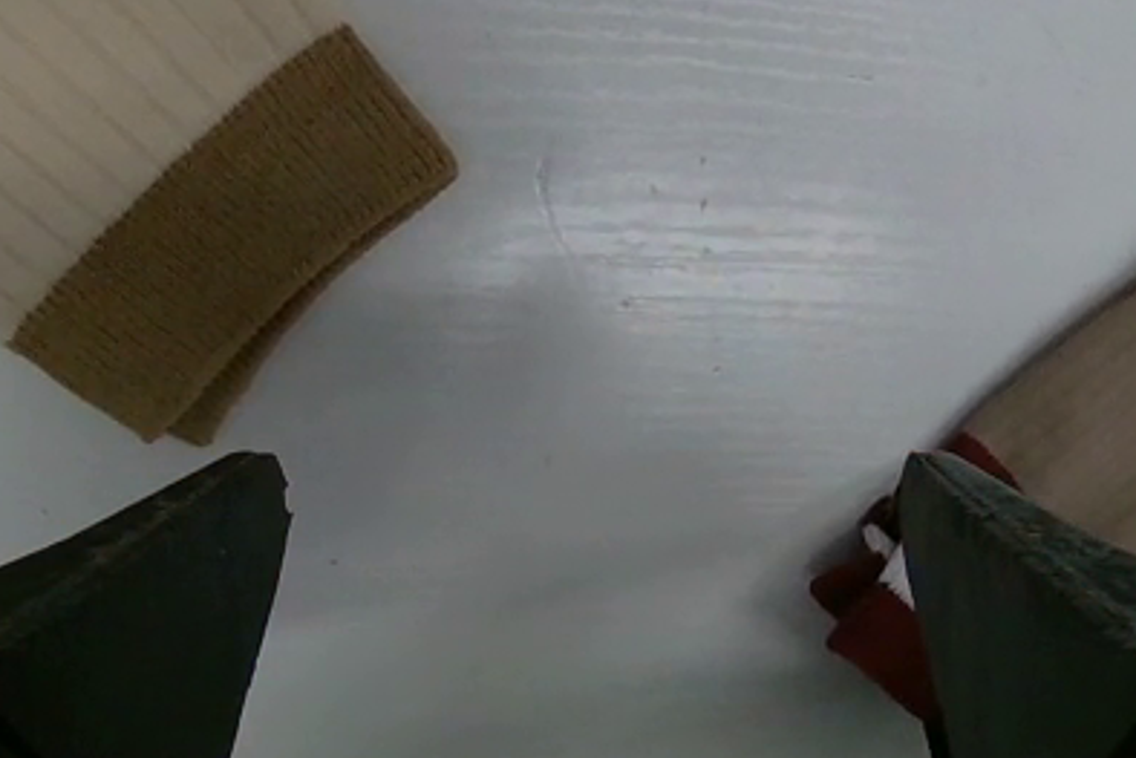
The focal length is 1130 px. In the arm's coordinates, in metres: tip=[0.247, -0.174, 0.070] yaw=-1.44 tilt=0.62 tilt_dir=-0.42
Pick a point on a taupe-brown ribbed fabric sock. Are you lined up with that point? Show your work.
Taupe-brown ribbed fabric sock: pixel (12, 33)
Spot straight below the gripper: (480, 322)
Gap right in the image ≈ -0.066 m
Gap up in the image ≈ 0.054 m
Image right, in the arm's axes = (cos(yaw), sin(yaw)) = (cos(-1.44), sin(-1.44)) = (0.130, -0.991)
Image up, in the arm's axes = (-sin(yaw), cos(yaw)) = (0.991, 0.130)
Move = gap right × image right + gap up × image up = -0.066 × (0.130, -0.991) + 0.054 × (0.991, 0.130) = (0.045, 0.072) m
New position = tip + move = (0.247, -0.174) + (0.045, 0.072) = (0.292, -0.102) m
Distance to move = √(0.045² + 0.072²) = 0.085 m
Lined up (within 0.02 m)? 0.085 ≥ 0.02, so no
